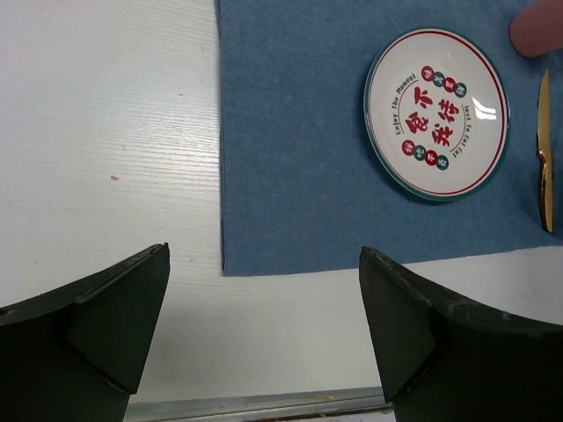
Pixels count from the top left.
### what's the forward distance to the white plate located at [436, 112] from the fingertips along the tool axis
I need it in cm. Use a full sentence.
The forward distance from the fingertips along the approach axis to the white plate located at [436, 112] is 27.1 cm.

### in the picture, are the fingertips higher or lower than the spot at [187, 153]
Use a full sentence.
In the picture, the fingertips appear lower than the spot at [187, 153].

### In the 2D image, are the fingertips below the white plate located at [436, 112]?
Yes.

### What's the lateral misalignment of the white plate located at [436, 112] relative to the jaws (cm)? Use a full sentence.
I need to move sideways to line up with the white plate located at [436, 112], and the move is 19.5 cm to the right.

